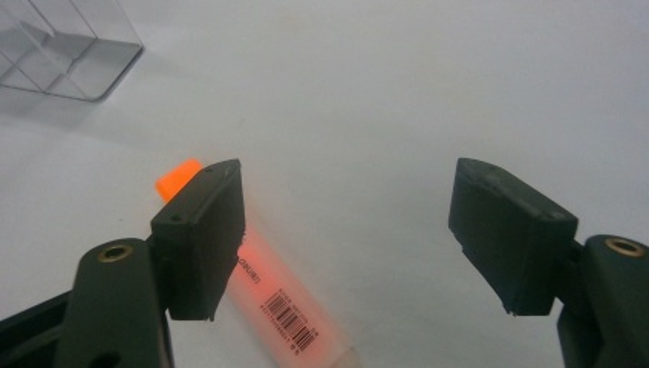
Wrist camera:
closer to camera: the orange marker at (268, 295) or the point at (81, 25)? The orange marker at (268, 295).
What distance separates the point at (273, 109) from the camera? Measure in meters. 0.199 m.
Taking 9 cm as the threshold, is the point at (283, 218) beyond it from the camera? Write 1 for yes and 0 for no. 1
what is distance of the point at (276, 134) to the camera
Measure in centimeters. 18.9 cm.
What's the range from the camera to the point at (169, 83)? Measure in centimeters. 21.7 cm.
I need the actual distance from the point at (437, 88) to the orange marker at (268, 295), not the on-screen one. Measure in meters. 0.152 m.
